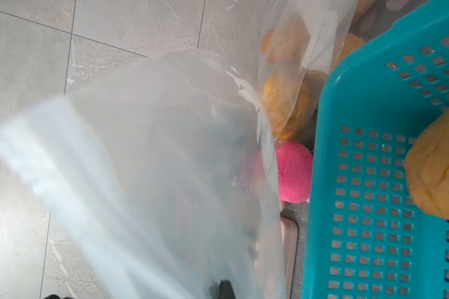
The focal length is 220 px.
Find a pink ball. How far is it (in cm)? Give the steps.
Pixel: (292, 171)
Endpoints: (293, 141), (298, 203)
Apparent size = √((298 - 293)² + (203 - 141)²) = 62 px
True size ≈ 8.8 cm
Depth = focal length · true size / apparent size = 220 · 8.8 / 62 = 31.2 cm
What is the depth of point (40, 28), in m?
0.423
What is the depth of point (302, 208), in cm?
35.6
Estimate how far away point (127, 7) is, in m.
0.459
